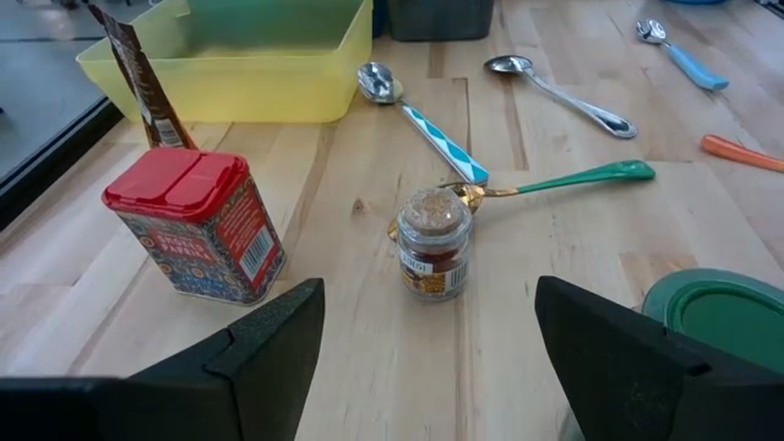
**Question:** Compute the offset of the small spice jar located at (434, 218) from the fingertips (where they meet when closed) in the camera frame, x right, y down, z forward, in millimetres.
**Answer:** (9, -22, 90)

**Question:** from the fingertips to the packet, what's the x, y, z offset in millimetres? axes are x right, y down, z forward.
**Answer:** (-184, -87, 190)

